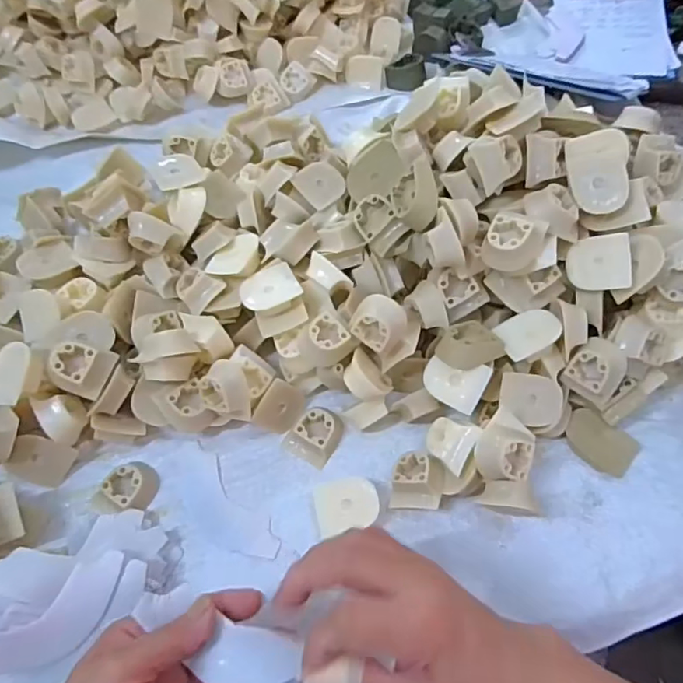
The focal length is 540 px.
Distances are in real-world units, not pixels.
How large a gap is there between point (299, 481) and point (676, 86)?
671 mm

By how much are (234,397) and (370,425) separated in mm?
121

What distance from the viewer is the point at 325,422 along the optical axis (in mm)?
457

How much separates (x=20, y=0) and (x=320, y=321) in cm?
56.6

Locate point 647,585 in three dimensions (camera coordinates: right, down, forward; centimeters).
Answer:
(23.3, 18.6, 41.1)

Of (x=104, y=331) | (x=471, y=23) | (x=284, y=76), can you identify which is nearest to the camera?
(x=104, y=331)

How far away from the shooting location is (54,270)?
49.8cm

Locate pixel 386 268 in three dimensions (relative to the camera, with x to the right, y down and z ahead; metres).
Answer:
(0.039, -0.064, 0.474)

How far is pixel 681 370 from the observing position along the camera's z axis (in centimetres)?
48.2

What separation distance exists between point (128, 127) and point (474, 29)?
0.47 m

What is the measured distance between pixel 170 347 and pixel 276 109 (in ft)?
1.22

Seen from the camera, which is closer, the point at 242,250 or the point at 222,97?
the point at 242,250

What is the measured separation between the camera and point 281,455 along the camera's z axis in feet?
1.51

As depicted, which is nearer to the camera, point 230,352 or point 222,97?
point 230,352

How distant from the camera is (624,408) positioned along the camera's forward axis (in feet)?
1.44

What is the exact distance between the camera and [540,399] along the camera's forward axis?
1.434ft

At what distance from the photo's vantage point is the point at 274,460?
0.46m

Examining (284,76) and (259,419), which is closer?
(259,419)

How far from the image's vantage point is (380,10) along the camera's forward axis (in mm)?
727

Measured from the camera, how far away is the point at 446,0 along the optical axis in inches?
29.06

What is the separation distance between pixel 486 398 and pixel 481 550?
12.1 centimetres

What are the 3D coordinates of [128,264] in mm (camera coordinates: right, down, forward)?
(-200, -73, 507)

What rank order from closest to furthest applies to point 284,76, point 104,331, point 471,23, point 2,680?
point 2,680
point 104,331
point 284,76
point 471,23
